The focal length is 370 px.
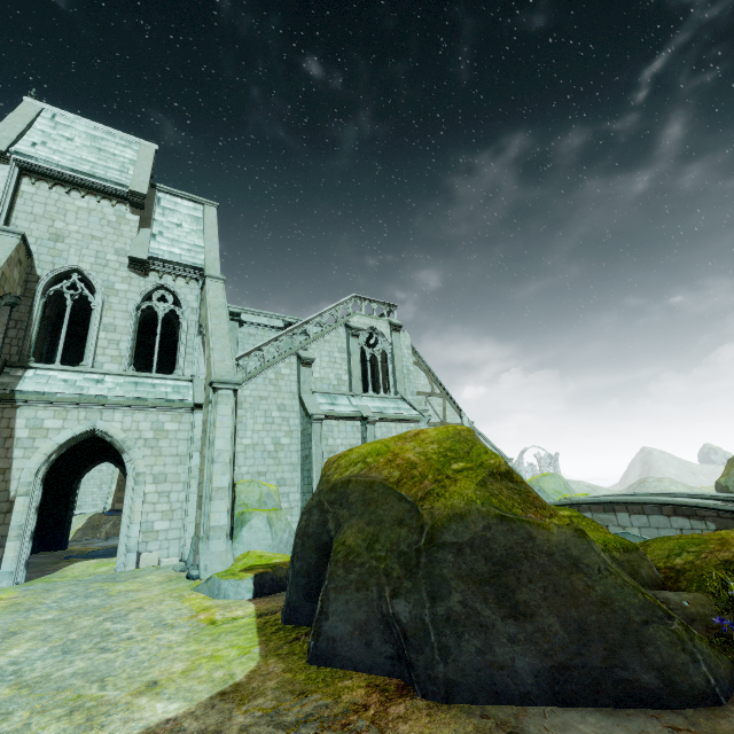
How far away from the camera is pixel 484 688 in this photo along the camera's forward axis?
3.75 m

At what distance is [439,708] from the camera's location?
368 centimetres

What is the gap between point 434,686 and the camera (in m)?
3.86

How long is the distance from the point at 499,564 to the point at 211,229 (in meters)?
21.0

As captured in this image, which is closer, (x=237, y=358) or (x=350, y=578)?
(x=350, y=578)

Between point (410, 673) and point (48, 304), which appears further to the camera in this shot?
point (48, 304)

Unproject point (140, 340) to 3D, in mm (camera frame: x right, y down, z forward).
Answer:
(-14899, -1773, 24141)

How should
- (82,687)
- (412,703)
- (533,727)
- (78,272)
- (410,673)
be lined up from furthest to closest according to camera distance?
1. (78,272)
2. (82,687)
3. (410,673)
4. (412,703)
5. (533,727)

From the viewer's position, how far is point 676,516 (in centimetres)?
1473

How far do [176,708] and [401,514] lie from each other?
11.0 ft

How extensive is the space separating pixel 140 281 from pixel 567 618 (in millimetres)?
18557

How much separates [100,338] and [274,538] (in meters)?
10.7

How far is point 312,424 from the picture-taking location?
17641 millimetres

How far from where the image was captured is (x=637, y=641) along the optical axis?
3.80 m

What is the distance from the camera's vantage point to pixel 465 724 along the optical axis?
3412 millimetres

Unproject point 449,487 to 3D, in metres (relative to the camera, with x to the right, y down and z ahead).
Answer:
(1.26, 1.85, 5.62)

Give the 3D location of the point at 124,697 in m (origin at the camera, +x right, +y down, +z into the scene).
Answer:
(-2.83, 3.87, 4.29)

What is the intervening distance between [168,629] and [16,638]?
274 centimetres

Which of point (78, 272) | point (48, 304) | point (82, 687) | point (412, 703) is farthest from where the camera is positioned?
point (48, 304)

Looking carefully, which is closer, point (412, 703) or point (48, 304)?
point (412, 703)

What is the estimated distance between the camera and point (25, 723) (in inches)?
154

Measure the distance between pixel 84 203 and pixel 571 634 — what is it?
2142 centimetres

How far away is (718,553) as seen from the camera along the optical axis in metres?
6.79
